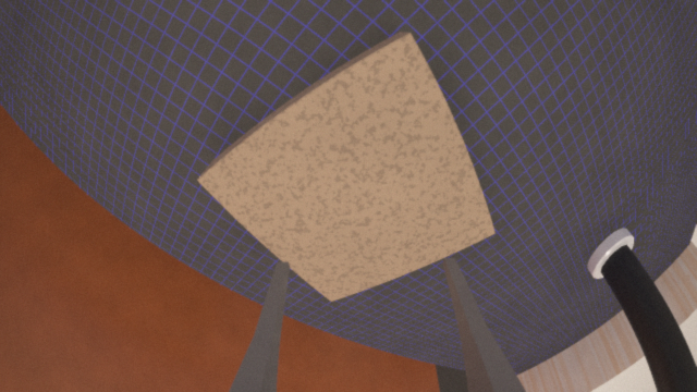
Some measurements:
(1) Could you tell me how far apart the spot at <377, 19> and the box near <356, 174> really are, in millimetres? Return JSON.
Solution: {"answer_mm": 98}
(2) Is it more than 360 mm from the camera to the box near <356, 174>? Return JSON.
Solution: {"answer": false}
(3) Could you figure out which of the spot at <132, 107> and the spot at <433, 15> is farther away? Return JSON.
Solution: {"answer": "spot at <132, 107>"}
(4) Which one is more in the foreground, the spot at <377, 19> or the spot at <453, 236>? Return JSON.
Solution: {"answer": "spot at <377, 19>"}
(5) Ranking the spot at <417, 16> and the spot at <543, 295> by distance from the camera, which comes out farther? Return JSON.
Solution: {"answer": "spot at <543, 295>"}
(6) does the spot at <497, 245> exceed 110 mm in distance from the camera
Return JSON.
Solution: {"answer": true}
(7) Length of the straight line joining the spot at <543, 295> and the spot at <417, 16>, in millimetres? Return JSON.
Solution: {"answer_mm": 412}
